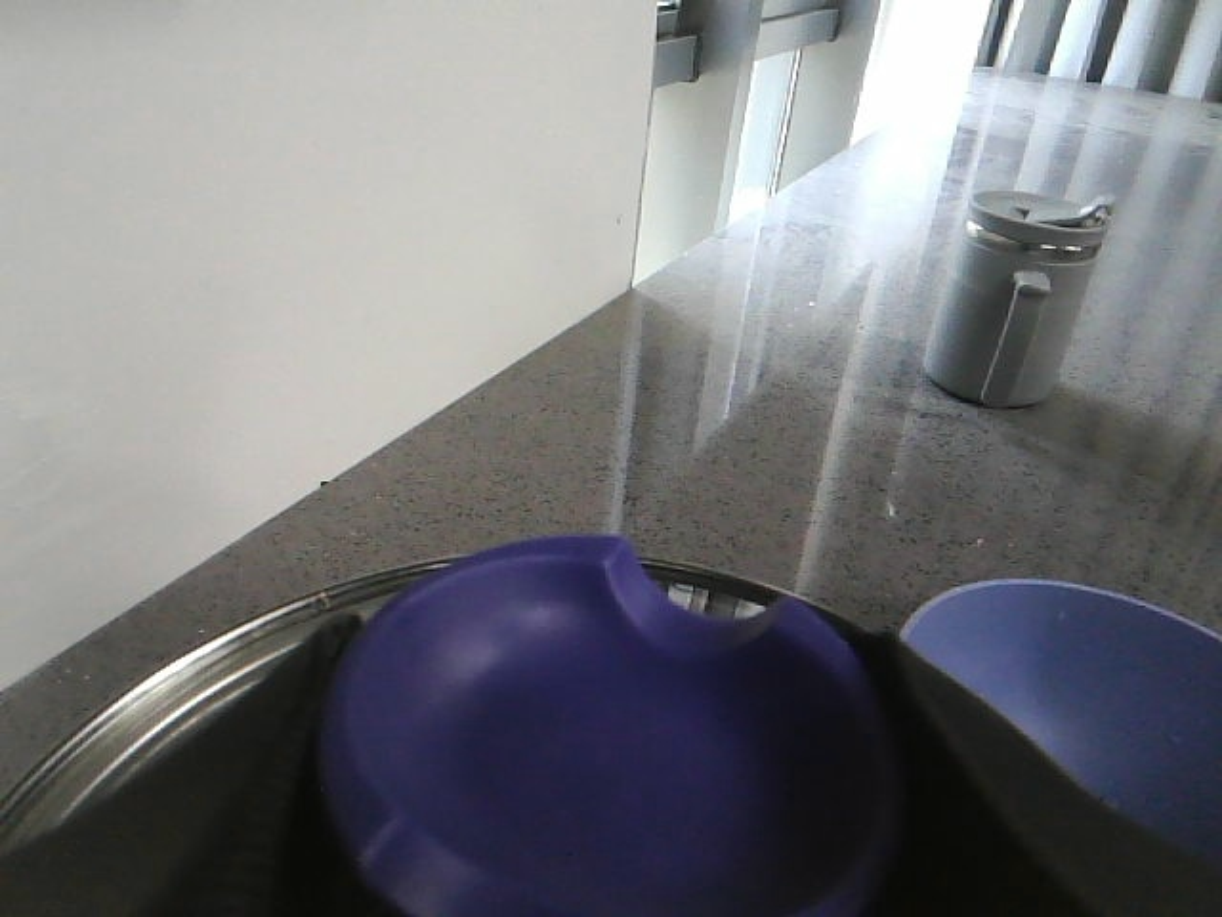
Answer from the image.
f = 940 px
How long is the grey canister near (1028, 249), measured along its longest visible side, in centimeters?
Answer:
about 14.1 cm
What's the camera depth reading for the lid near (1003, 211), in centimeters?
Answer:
about 60.0 cm
